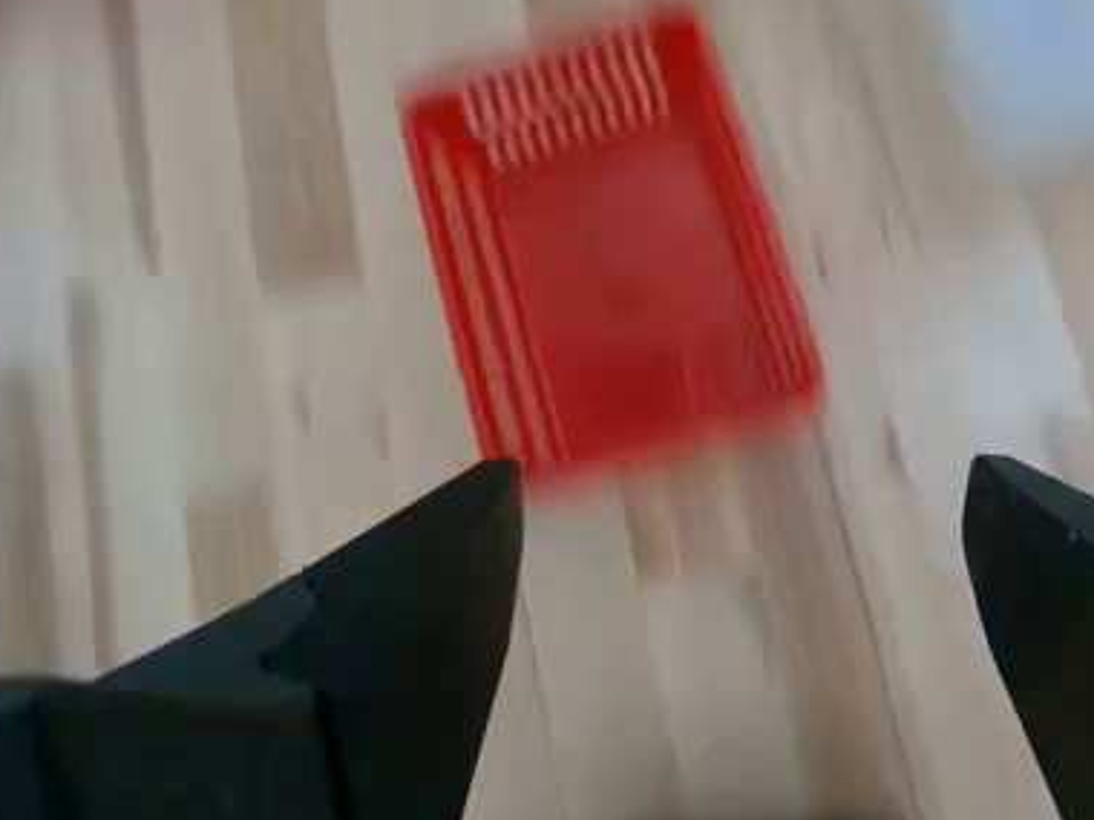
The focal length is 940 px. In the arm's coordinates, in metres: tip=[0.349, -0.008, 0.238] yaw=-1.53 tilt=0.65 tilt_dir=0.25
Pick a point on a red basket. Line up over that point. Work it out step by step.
Red basket: at (606, 246)
Spot straight below the gripper: (794, 572)
Error right in the image ≈ -0.070 m
Error up in the image ≈ 0.127 m
Image right, in the arm's axes = (cos(yaw), sin(yaw)) = (cos(-1.53), sin(-1.53)) = (0.041, -0.999)
Image up, in the arm's axes = (-sin(yaw), cos(yaw)) = (0.999, 0.041)
Move = error right × image right + error up × image up = -0.070 × (0.041, -0.999) + 0.127 × (0.999, 0.041) = (0.124, 0.075) m
Goal = tip + move = (0.349, -0.008) + (0.124, 0.075) = (0.473, 0.067) m
Length of the move = √(0.124² + 0.075²) = 0.145 m
Lined up before moving (within 0.02 m)? 0.145 ≥ 0.02, so no
